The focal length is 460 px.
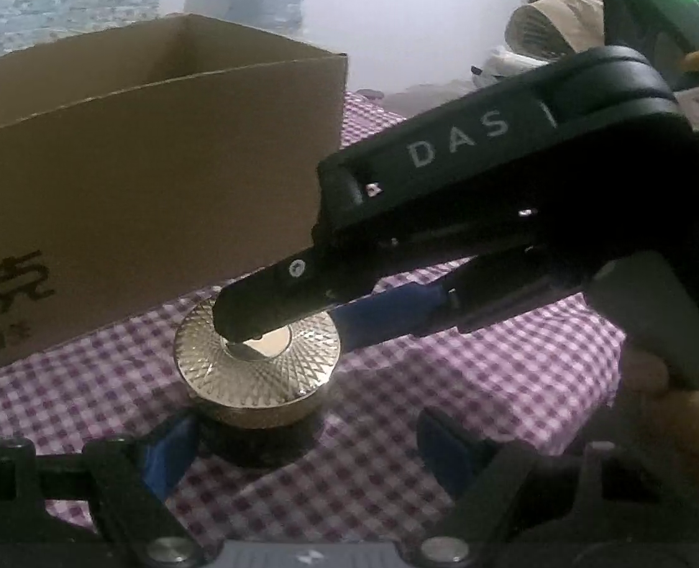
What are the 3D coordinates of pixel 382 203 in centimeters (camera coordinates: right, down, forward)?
(0.7, -1.8, 10.1)

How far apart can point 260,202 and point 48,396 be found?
0.476ft

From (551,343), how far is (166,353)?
0.202 meters

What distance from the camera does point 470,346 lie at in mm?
233

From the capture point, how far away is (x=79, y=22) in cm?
102.7

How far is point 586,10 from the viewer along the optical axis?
1.943ft

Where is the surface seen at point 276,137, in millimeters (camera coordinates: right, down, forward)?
(-35, -73, 220)

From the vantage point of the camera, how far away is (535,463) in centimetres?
8.8

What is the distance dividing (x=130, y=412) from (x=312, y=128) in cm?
16.4

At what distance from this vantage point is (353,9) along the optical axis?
1621mm

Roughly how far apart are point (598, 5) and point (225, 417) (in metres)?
0.814

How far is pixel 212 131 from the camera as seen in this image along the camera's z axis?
0.196 meters

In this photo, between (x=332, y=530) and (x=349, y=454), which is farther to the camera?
(x=349, y=454)

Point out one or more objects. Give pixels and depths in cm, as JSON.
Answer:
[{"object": "gold diamond-cut lid", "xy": [257, 372], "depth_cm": 13.8}, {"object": "open cardboard box", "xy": [87, 180], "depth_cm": 17.1}, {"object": "purple checked cloth", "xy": [460, 379], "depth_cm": 21.7}]

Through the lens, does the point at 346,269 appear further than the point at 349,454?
No

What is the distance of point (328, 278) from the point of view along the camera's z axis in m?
0.120

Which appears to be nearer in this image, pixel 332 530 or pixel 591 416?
pixel 332 530

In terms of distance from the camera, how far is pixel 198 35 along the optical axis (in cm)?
32.5
